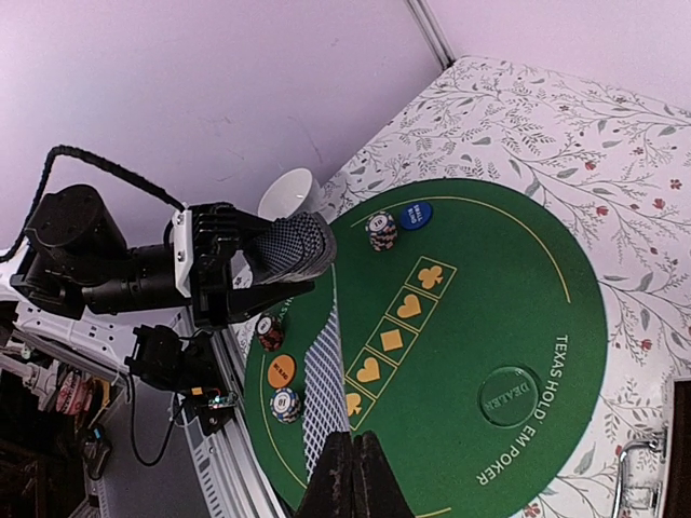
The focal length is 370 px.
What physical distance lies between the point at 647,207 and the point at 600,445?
26.3 centimetres

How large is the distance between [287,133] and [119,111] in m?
0.311

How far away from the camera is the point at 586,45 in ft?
1.333

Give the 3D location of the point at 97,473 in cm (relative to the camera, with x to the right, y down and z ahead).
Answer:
(-55.3, 48.0, 58.7)

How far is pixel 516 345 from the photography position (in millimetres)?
340

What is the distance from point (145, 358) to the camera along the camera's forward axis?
1.487 feet

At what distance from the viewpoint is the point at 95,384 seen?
0.766m

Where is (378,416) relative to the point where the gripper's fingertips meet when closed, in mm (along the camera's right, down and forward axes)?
(33, 124, 288)

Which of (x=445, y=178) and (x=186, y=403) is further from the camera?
(x=186, y=403)

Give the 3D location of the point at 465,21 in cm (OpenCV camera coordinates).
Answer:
(22.6, -44.9, 57.8)

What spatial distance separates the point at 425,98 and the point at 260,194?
371mm

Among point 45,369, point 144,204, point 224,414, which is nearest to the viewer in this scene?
point 224,414

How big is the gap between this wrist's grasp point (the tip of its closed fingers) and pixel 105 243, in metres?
0.232

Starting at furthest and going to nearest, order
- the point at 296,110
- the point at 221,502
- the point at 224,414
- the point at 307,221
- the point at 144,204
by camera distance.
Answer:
1. the point at 296,110
2. the point at 144,204
3. the point at 224,414
4. the point at 221,502
5. the point at 307,221

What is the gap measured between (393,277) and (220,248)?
11.73 inches

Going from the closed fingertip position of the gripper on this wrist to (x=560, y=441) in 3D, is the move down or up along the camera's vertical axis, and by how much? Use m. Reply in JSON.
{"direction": "down", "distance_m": 0.115}

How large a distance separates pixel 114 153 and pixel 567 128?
27.89 inches

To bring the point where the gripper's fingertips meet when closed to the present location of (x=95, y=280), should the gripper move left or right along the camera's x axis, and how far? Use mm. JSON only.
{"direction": "left", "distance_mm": 193}

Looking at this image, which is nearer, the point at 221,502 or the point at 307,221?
the point at 307,221

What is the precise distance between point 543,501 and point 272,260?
0.320m

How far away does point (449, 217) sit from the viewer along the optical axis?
47.4 cm

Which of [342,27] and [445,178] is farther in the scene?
[342,27]

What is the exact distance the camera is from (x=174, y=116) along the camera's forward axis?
1.782 ft

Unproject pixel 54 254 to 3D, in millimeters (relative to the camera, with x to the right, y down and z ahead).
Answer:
(-204, -2, 201)

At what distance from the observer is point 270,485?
402 mm

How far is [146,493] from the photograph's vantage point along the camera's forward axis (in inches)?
19.82

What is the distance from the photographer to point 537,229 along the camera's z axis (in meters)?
0.392
